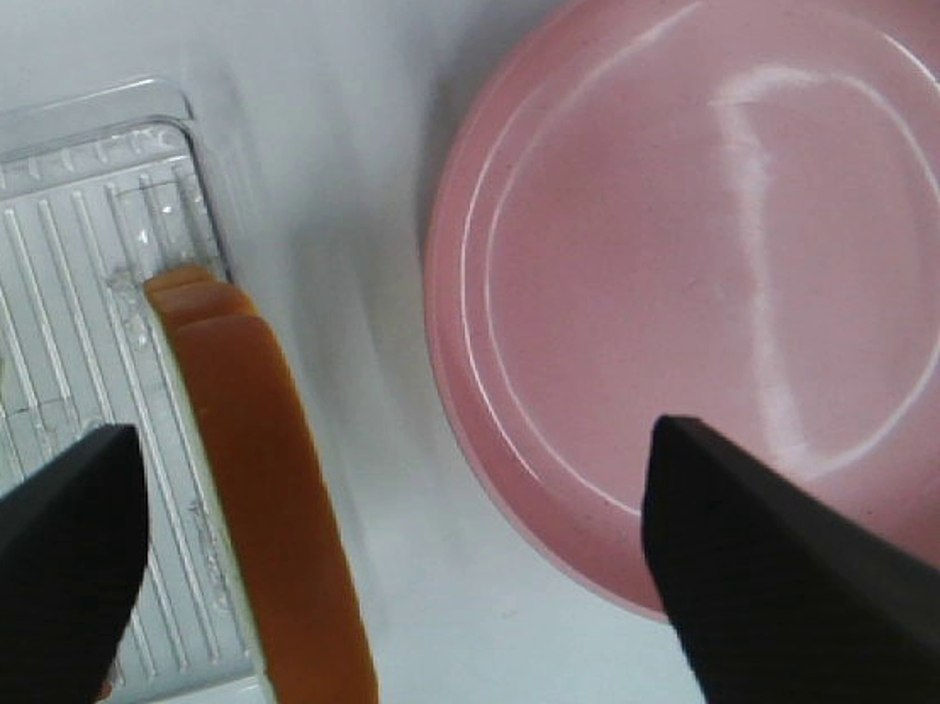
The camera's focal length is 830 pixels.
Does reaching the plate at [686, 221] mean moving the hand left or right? right
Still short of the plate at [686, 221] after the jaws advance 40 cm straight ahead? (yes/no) No.
